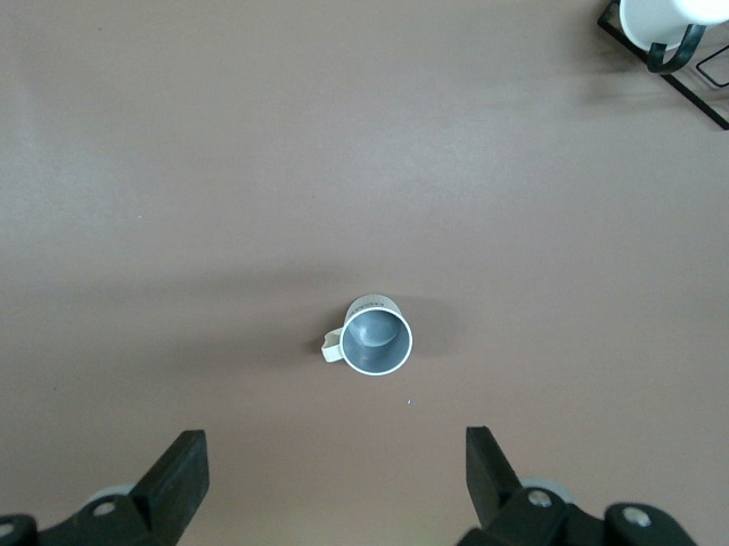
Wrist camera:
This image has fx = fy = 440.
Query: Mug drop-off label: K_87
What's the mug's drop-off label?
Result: The mug's drop-off label is K_87.
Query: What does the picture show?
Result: A small mug sits on a plain beige surface in front of two black gripper fingers, with another white mug with a black handle on a black wire rack in the top right corner.
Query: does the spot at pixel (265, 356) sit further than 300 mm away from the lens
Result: yes
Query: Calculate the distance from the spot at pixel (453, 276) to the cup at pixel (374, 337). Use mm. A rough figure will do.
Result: 136
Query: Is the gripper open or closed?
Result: The gripper is open.
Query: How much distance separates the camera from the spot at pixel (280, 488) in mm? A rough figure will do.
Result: 648
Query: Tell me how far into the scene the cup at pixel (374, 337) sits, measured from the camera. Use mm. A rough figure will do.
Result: 604
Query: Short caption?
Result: Mug between gripper fingers
